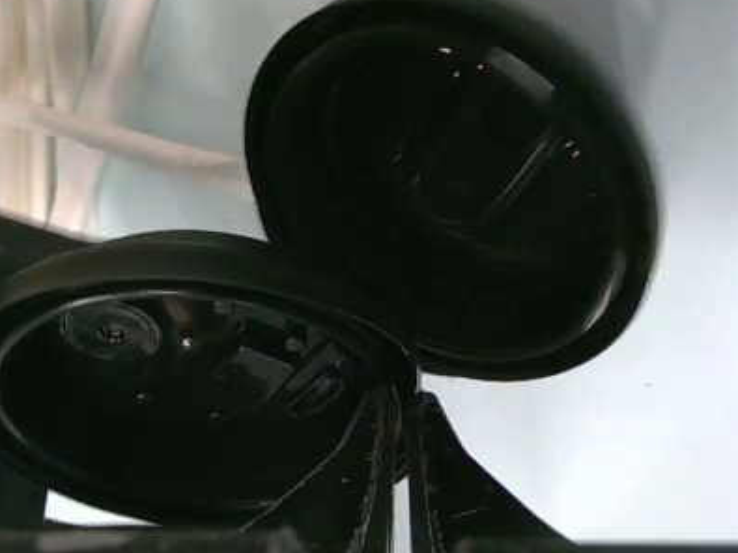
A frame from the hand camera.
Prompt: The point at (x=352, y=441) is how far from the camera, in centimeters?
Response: 11.0 centimetres

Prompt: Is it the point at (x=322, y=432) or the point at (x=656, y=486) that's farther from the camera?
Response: the point at (x=656, y=486)

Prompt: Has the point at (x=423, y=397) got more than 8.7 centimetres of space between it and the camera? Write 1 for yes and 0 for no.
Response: 1

